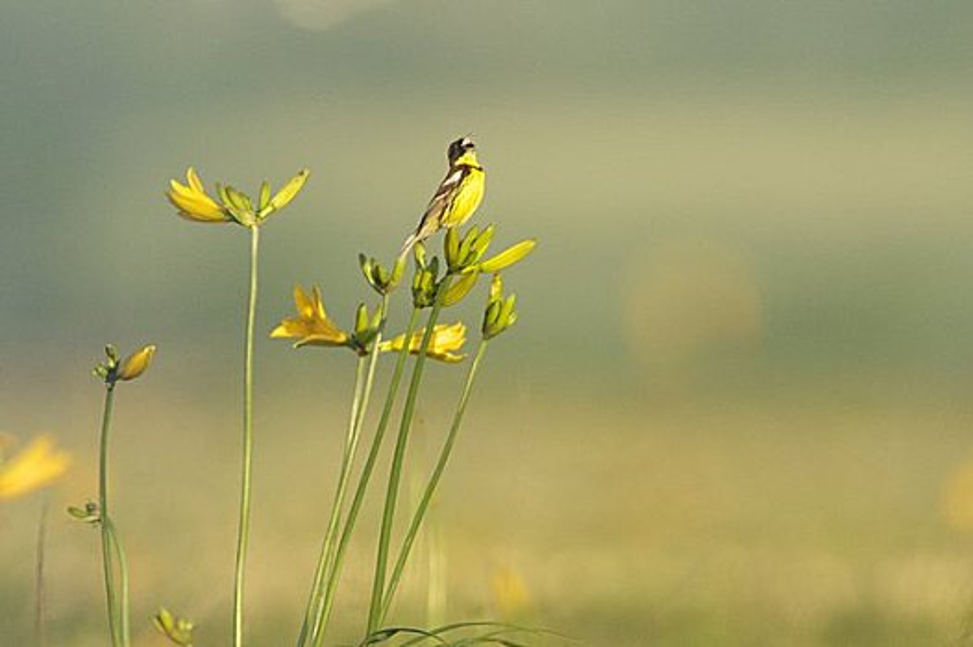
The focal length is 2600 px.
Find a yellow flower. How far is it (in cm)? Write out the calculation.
Pixel: (437, 344)
Edge pixels: (380, 346), (465, 341)
Apparent size = sqrt((465 - 380)^2 + (346 - 341)^2) = 85 px
Actual size: about 9.3 cm
Depth = focal length * actual size / apparent size = 2600 * 9.3 / 85 = 284.5 cm
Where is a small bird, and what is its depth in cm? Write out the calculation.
Pixel: (452, 193)
Edge pixels: (406, 254), (474, 145)
Apparent size = sqrt((474 - 406)^2 + (254 - 145)^2) = 128 px
Actual size: about 13.8 cm
Depth = focal length * actual size / apparent size = 2600 * 13.8 / 128 = 280.3 cm
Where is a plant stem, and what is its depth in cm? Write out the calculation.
Pixel: (400, 457)
Edge pixels: (367, 634), (448, 276)
Apparent size = sqrt((448 - 367)^2 + (634 - 276)^2) = 367 px
Actual size: about 38.4 cm
Depth = focal length * actual size / apparent size = 2600 * 38.4 / 367 = 272.0 cm
